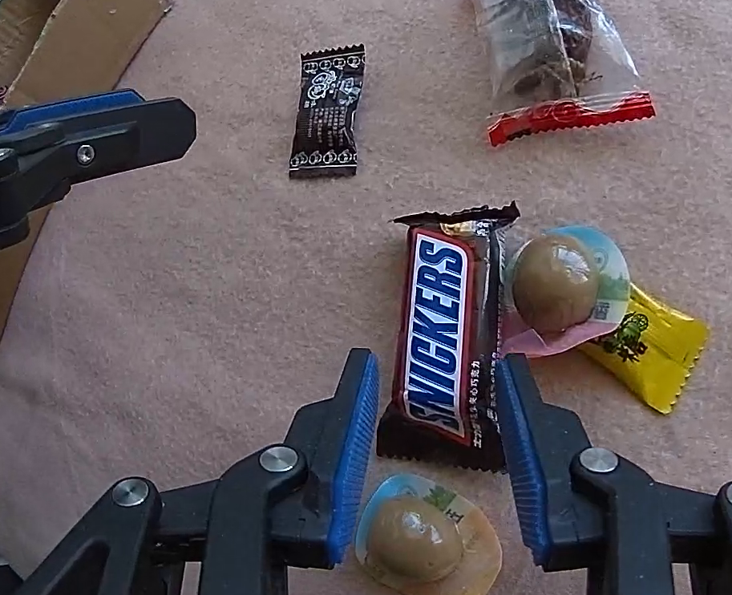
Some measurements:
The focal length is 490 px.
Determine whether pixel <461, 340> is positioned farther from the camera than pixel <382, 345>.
no
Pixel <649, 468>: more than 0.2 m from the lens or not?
no
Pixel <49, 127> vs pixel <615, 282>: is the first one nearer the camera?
yes
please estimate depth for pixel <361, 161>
around 0.172 m
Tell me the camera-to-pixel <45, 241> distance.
around 0.236 m
